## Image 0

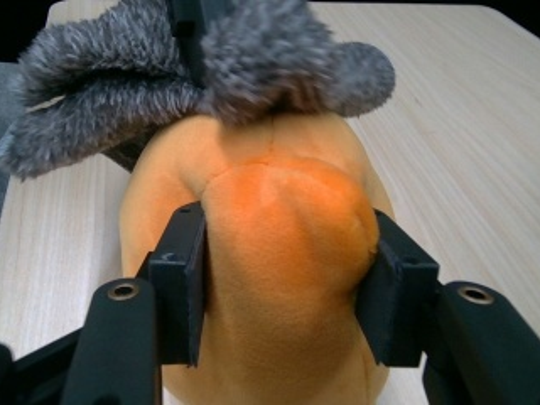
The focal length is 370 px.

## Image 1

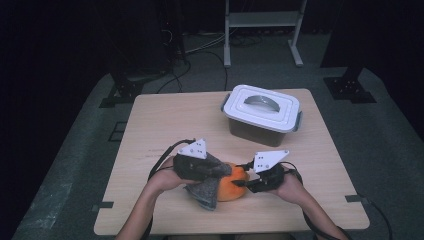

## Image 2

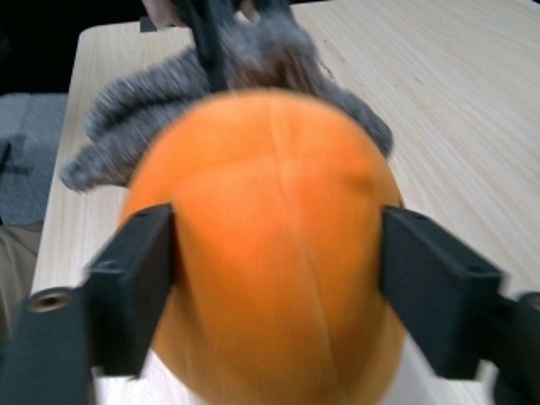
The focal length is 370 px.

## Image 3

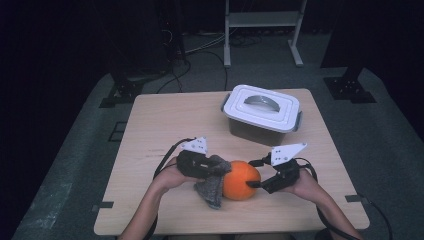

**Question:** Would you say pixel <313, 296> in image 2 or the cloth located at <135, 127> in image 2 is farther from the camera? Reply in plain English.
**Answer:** Of the two, pixel <313, 296> in image 2 and the cloth located at <135, 127> in image 2, the farther is the cloth located at <135, 127> in image 2.

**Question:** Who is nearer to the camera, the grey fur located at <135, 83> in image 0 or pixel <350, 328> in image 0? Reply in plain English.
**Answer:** When the grey fur located at <135, 83> in image 0 and pixel <350, 328> in image 0 are compared by distance to the camera, the closer is pixel <350, 328> in image 0.

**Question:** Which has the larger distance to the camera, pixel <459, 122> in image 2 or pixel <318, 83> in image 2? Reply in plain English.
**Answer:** Of the two, pixel <459, 122> in image 2 and pixel <318, 83> in image 2, the farther is pixel <459, 122> in image 2.

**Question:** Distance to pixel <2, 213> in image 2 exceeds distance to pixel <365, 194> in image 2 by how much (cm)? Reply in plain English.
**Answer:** Relative to the camera, pixel <2, 213> in image 2 is deeper than pixel <365, 194> in image 2 by 97.3 centimeters.

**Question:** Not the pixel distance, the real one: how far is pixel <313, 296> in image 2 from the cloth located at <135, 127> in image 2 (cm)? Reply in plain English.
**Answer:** A straight line from pixel <313, 296> in image 2 to the cloth located at <135, 127> in image 2 would be 10.8 centimeters long.

